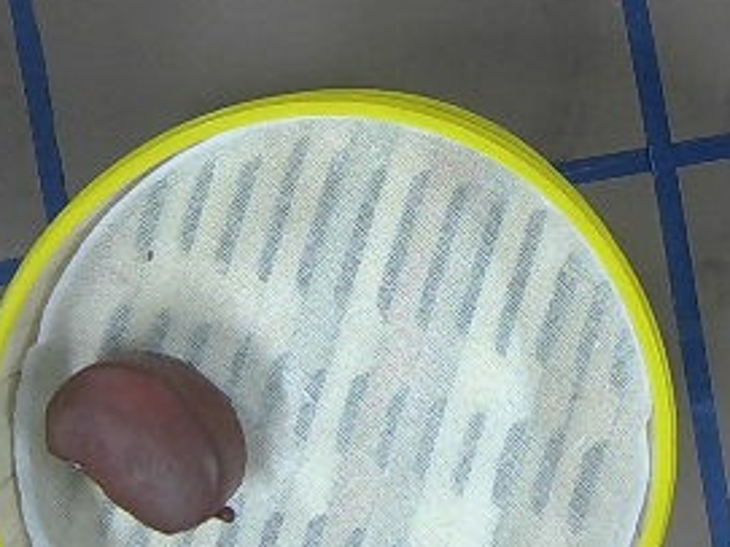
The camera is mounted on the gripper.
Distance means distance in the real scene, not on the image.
Please compute the straight-line distance between the spot at <491, 28> and the spot at <448, 357>.
=> 0.144 meters.
Is the spot at <491, 28> less than 1.1 meters from the camera?
=> Yes.
How far into the scene is the spot at <696, 189>, counting from the camera?
=> 0.493 meters.
What's the range from the camera to the spot at <276, 295>?
=> 0.432 meters.
What distance is the spot at <197, 292> from the camera at?
=> 0.436 meters.
How far away does the spot at <63, 14> sit from the point where this was shot?
=> 0.517 meters.
Any idea how far the spot at <63, 14> is from the spot at <720, 122>?
=> 0.270 meters.
